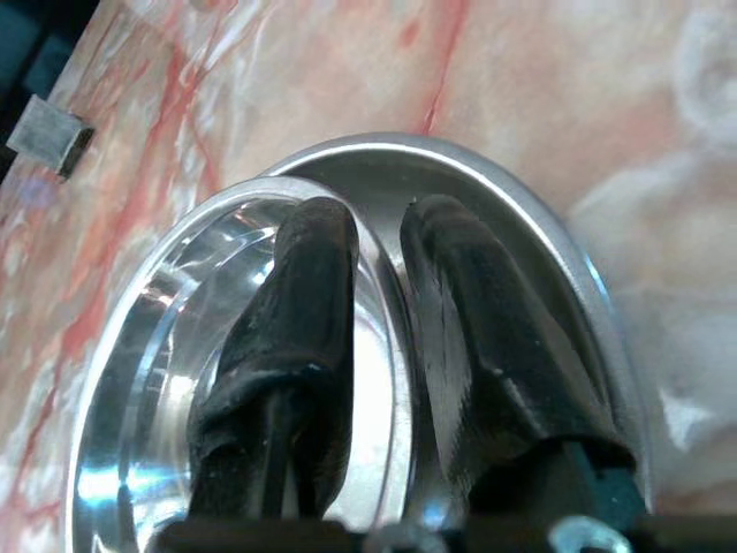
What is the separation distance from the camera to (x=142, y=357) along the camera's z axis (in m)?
0.181

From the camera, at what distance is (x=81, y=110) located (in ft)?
1.791

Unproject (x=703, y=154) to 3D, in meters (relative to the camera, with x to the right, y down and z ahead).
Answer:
(0.086, -0.028, 0.115)

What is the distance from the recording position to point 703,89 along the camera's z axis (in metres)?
0.122

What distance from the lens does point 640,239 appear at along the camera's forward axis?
0.115 m

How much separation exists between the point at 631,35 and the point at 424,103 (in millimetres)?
74

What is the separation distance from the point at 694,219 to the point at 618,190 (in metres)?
0.020

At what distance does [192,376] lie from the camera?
7.12 inches

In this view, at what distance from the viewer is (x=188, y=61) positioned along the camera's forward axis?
38.0 cm

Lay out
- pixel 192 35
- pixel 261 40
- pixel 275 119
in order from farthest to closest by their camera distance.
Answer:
pixel 192 35, pixel 261 40, pixel 275 119

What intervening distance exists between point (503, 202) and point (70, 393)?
11.08 inches

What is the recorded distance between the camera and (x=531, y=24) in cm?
16.7

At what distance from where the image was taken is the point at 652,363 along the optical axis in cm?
10.2

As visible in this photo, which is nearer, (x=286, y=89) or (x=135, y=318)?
(x=135, y=318)

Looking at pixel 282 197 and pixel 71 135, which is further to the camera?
pixel 71 135

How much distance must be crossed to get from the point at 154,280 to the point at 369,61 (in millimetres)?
140

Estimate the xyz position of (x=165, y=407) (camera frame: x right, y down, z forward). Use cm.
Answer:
(-7.6, 5.4, 17.8)

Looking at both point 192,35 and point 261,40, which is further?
point 192,35

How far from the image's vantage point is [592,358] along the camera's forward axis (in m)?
0.110

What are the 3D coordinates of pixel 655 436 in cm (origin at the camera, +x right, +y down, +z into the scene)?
(6.4, 3.7, 9.9)

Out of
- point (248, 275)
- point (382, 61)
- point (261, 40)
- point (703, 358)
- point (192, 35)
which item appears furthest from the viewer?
point (192, 35)

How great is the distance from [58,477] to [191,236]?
0.592 feet

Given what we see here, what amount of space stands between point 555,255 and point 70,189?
0.469 metres
